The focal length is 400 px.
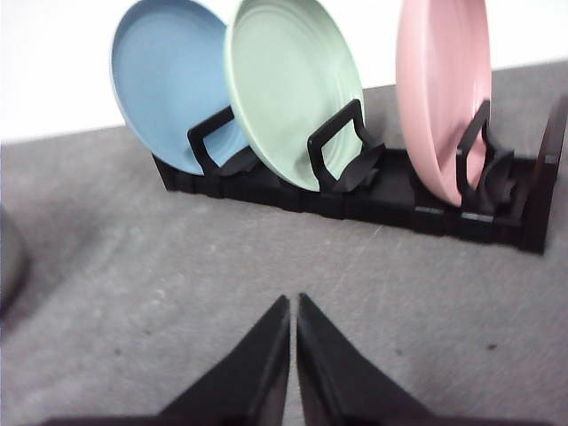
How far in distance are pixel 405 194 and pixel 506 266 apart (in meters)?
0.12

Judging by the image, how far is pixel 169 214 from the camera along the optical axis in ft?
1.47

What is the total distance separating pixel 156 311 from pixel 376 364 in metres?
0.17

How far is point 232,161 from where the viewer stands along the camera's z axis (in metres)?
0.48

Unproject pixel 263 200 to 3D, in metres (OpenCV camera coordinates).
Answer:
(-0.030, -0.012, 0.423)

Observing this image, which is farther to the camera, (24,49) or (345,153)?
(24,49)

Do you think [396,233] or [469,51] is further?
[469,51]

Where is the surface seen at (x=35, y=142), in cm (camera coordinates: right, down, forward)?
(-50.9, -13.8, 80.1)

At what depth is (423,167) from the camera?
0.907 ft

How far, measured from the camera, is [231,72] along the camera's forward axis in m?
0.32

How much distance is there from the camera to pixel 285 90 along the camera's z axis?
1.286 ft

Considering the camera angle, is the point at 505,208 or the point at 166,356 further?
the point at 505,208

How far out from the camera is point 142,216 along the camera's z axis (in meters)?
0.46

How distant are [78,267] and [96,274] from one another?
0.099ft

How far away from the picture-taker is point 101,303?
34.0 centimetres

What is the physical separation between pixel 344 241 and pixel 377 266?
1.72 inches

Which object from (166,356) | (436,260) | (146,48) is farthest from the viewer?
(146,48)

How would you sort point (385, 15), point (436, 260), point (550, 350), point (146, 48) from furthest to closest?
1. point (385, 15)
2. point (146, 48)
3. point (436, 260)
4. point (550, 350)

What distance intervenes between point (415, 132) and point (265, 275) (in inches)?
6.34

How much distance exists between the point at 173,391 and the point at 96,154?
1.724 ft

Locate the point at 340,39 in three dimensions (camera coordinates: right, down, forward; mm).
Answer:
(53, -187, 437)

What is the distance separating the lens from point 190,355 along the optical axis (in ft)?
0.90

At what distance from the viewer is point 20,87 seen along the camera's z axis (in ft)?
2.54
